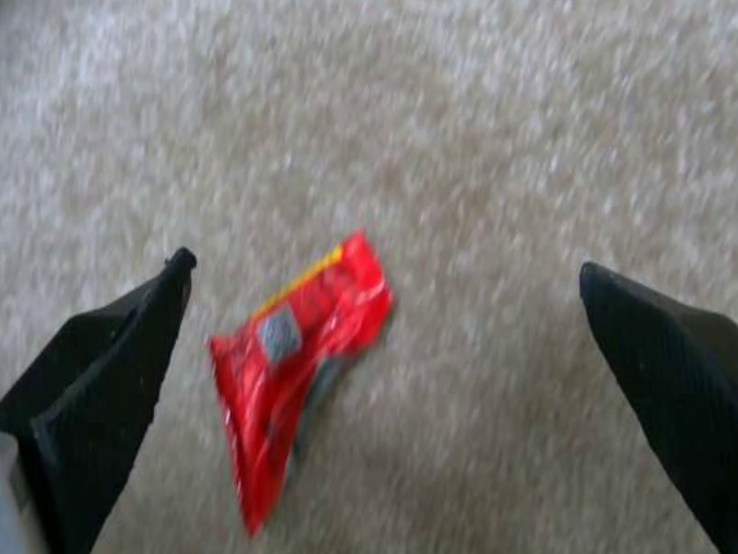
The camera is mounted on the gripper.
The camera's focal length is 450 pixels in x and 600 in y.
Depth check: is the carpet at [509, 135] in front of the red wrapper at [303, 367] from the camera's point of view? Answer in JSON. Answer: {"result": false}
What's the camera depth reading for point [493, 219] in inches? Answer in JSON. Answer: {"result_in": 6.8}
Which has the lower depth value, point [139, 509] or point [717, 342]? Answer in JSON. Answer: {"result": "point [717, 342]"}
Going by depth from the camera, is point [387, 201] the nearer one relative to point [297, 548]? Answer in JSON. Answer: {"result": false}
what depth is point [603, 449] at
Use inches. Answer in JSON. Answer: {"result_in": 5.7}
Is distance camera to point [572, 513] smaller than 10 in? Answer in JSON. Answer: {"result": true}
